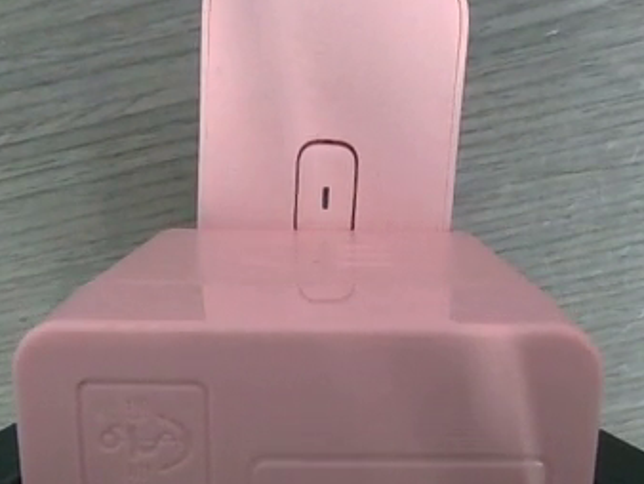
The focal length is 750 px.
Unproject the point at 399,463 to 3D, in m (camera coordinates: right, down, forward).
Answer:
(0.008, 0.022, 0.071)

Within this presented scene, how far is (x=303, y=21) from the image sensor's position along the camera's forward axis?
4.78 inches

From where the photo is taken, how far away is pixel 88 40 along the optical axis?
0.498 feet

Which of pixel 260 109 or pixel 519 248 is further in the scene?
pixel 519 248

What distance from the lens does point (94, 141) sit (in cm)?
15.5

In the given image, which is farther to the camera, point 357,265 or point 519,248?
point 519,248

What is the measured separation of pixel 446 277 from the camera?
91 mm

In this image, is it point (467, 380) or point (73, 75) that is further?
point (73, 75)

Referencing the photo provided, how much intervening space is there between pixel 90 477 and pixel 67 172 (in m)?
0.10

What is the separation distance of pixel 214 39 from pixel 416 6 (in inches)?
1.29

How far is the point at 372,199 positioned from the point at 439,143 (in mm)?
14

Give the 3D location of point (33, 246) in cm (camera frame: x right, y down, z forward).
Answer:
(-6.1, 0.1, 16.0)

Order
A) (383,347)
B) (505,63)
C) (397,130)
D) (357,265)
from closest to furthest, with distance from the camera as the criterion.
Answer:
(383,347)
(357,265)
(397,130)
(505,63)

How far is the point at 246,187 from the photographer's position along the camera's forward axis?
126 millimetres

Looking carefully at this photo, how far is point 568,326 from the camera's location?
0.232 feet

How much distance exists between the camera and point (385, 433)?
7.1cm

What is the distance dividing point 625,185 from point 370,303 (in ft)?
0.32

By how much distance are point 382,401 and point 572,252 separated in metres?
0.10

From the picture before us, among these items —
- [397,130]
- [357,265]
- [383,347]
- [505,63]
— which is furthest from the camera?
[505,63]

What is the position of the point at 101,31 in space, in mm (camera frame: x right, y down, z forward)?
(-44, -42, 151)

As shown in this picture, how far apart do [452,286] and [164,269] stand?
0.120 feet

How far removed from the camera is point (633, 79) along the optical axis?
0.15 meters

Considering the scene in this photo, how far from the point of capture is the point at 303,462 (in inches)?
2.81
